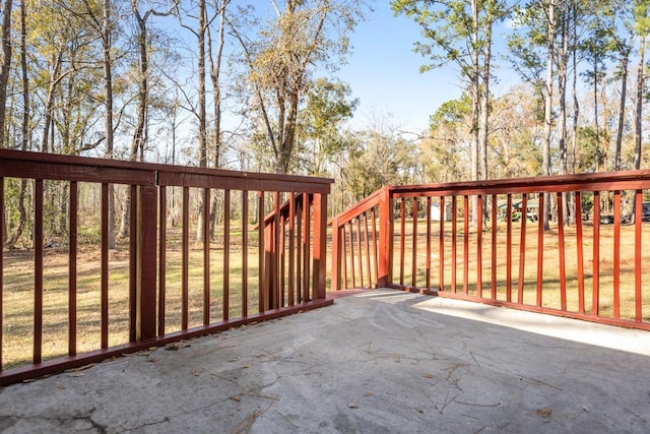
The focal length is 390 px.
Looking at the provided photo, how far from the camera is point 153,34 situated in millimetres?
11109

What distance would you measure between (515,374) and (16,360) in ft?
11.0

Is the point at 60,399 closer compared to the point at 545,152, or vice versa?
the point at 60,399

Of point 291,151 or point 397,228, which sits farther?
point 397,228

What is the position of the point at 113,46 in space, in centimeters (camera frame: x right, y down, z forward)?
(-594, -479, 1093)

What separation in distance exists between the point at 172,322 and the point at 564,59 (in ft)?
56.7

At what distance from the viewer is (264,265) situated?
259 cm

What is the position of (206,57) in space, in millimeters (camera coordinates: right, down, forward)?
(-3838, -5173, 12633)

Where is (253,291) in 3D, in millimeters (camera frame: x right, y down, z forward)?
(-1034, 1070, 5621)

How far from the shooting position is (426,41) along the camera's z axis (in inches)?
544

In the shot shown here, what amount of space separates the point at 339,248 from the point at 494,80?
13052 mm

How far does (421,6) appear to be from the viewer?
43.9 ft

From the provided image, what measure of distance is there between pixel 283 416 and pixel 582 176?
230 cm

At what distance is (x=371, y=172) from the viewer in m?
22.2

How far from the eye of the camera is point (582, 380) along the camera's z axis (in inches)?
64.3

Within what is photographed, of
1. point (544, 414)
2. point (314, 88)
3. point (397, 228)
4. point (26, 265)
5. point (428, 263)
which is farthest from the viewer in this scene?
point (397, 228)

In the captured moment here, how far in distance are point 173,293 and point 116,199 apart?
8.97 meters

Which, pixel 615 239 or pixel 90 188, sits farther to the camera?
pixel 90 188

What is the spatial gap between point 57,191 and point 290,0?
8.43m

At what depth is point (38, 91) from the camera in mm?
11688

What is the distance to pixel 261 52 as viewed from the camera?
11227 millimetres

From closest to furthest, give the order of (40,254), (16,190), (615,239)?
(40,254)
(615,239)
(16,190)

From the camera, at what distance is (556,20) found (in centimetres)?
1423
